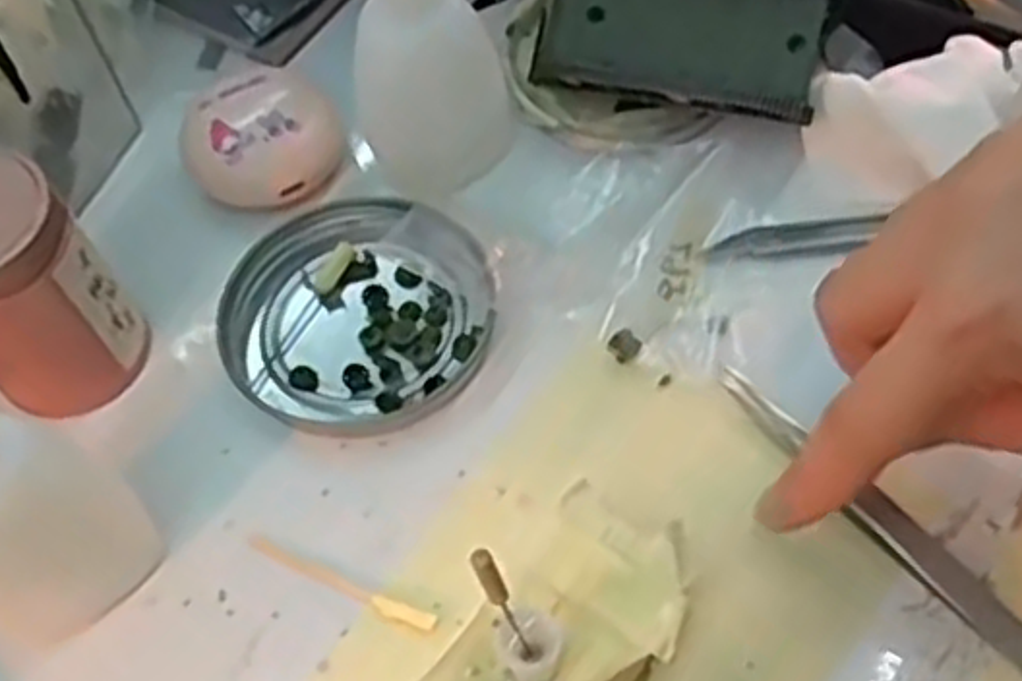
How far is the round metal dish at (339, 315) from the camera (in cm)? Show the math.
Edges: (216, 315), (495, 315)
True size ≈ 8.3 cm
Apparent size = 495 - 216 = 279 px
Focal length ≈ 1180 px
Distance from the camera = focal length · true size / apparent size = 1180 · 8.3 / 279 = 35.1 cm
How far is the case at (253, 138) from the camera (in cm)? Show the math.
Edges: (180, 138), (345, 138)
True size ≈ 5.2 cm
Apparent size = 345 - 180 = 165 px
Distance from the camera = focal length · true size / apparent size = 1180 · 5.2 / 165 = 37.2 cm
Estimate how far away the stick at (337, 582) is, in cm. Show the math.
Edges: (250, 544), (436, 627)
True size ≈ 5.4 cm
Apparent size = √((436 - 250)² + (627 - 544)²) = 204 px
Distance from the camera = focal length · true size / apparent size = 1180 · 5.4 / 204 = 31.2 cm
